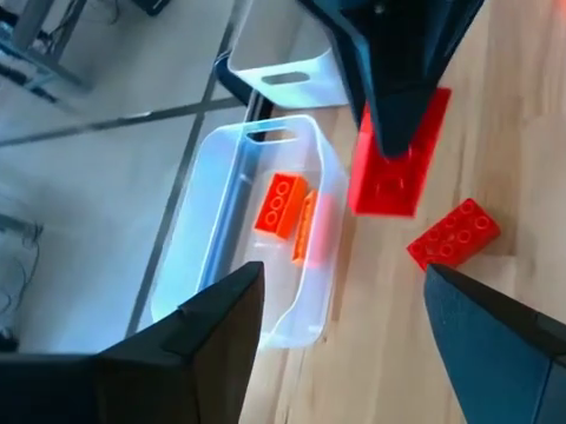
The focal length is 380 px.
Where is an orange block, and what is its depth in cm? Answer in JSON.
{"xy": [283, 200], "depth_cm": 38.2}
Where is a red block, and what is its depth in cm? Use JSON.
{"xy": [467, 230], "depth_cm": 28.5}
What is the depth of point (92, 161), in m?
2.44
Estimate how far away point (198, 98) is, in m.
2.08
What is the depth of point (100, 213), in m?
2.17
